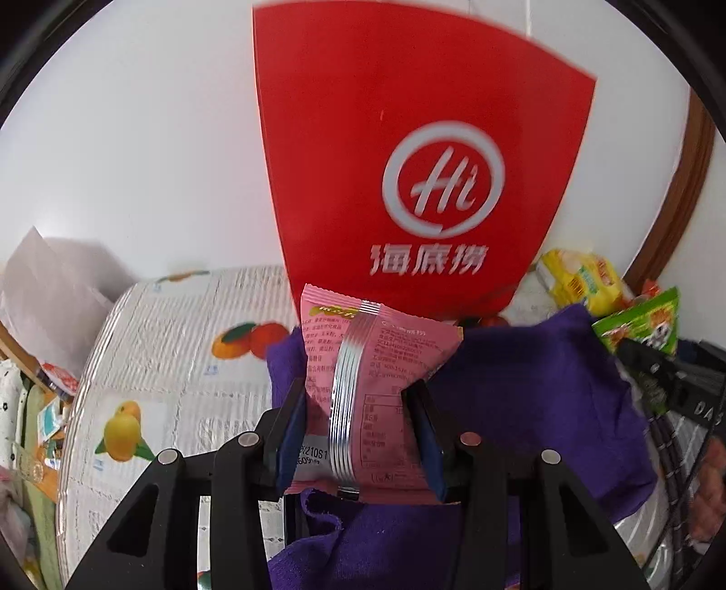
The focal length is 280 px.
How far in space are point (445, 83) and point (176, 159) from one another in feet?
0.880

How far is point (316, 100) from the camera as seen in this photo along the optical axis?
0.116 m

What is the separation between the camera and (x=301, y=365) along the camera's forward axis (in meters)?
0.209

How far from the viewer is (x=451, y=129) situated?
5.14 inches

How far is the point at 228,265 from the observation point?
1.098ft

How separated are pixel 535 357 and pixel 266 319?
0.919ft

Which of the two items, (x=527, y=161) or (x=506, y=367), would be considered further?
(x=506, y=367)

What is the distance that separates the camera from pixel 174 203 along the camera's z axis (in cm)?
25.5

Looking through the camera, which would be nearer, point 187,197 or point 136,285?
point 187,197

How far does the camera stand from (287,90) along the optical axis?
109mm

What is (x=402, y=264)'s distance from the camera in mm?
212

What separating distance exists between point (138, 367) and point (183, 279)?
13.8 cm

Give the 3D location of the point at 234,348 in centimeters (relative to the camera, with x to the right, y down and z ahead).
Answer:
(-12.3, 3.3, 25.5)

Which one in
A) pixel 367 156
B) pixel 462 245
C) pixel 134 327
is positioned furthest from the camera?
pixel 134 327

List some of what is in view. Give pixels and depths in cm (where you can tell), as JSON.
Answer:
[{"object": "purple cloth", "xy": [535, 399], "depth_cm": 21.6}, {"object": "green packet", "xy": [645, 325]}, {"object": "fruit-print table cover", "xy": [172, 363], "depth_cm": 23.6}, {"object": "pink snack packet", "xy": [364, 363], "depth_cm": 10.2}, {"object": "red paper bag", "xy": [407, 158], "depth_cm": 14.6}]

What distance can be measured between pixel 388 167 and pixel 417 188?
2.4 centimetres

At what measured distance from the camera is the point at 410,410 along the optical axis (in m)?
0.096

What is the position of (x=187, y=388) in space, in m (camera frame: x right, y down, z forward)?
(-0.161, 0.069, 0.220)
